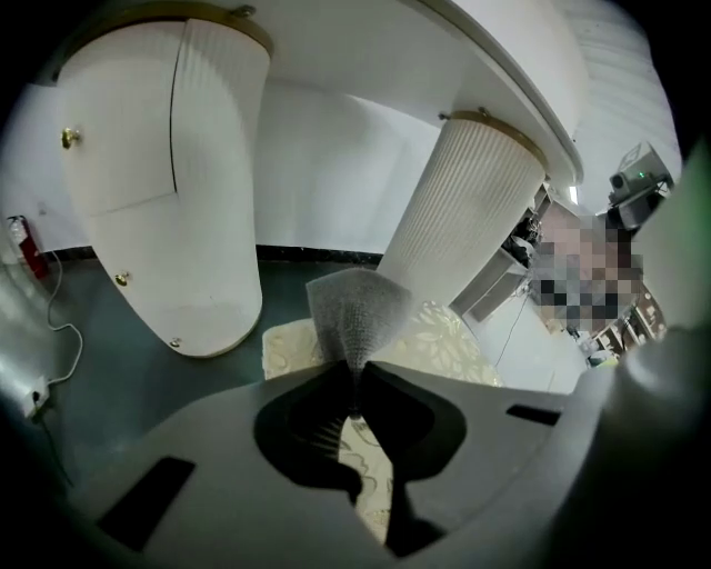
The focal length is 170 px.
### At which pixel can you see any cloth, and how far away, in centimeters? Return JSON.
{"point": [361, 312], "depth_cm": 10.6}

